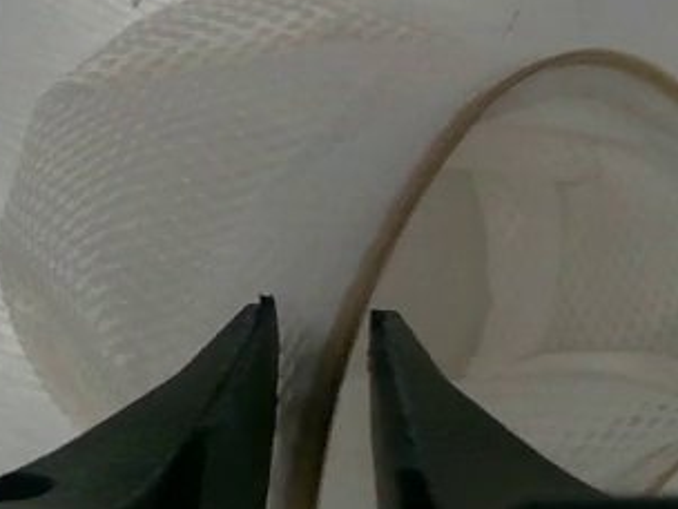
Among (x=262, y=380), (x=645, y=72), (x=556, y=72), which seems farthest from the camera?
(x=645, y=72)

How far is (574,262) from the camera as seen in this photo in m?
0.258

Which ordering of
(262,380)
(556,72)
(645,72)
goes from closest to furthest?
(262,380) < (556,72) < (645,72)

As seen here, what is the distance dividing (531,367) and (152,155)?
0.123m

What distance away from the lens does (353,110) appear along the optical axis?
0.244 meters

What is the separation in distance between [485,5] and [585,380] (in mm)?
114

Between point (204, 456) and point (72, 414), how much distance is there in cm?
19.7

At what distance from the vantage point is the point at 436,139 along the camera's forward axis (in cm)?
24.4

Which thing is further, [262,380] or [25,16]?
[25,16]

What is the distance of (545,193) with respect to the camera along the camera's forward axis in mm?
255

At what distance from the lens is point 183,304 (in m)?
0.241

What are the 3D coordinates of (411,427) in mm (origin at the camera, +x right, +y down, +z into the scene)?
(8, 18, 94)

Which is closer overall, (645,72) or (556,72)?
(556,72)

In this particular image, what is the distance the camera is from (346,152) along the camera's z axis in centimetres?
24.6

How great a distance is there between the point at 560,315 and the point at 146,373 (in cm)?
12.0

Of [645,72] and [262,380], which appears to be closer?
[262,380]

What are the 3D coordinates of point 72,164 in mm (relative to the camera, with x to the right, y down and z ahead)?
(-77, -26, 252)

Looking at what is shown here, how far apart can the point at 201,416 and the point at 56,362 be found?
180 millimetres

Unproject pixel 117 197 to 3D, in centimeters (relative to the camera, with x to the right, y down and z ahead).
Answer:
(-6.2, -1.6, 24.6)

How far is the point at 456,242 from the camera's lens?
25.1cm

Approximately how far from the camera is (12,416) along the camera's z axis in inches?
10.80

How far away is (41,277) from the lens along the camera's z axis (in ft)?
0.827

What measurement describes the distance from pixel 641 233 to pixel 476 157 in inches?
2.23
